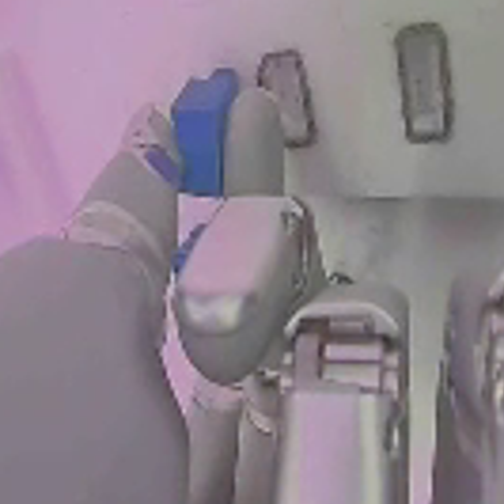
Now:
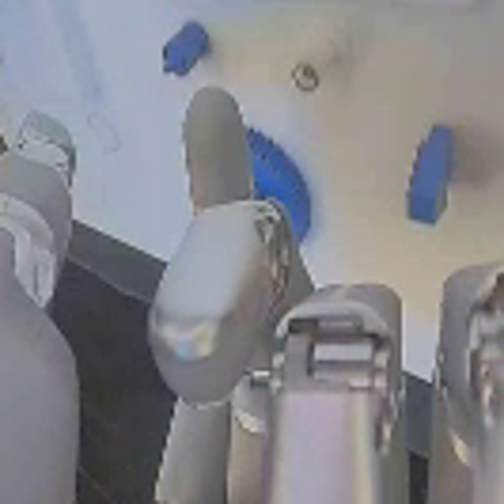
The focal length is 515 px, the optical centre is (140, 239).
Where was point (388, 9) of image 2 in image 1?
[429, 205]
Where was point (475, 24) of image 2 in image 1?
out of view
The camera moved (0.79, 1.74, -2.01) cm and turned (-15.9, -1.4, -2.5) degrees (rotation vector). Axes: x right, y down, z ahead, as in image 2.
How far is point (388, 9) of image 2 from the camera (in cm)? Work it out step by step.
Same point in image 1: (429, 205)
Lens distortion: too large to triangulate
Depth by eye: about 14.0 cm
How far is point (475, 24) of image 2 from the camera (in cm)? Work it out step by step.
Same point in image 1: out of view, so can't triangulate
Depth by eye: about 12.3 cm
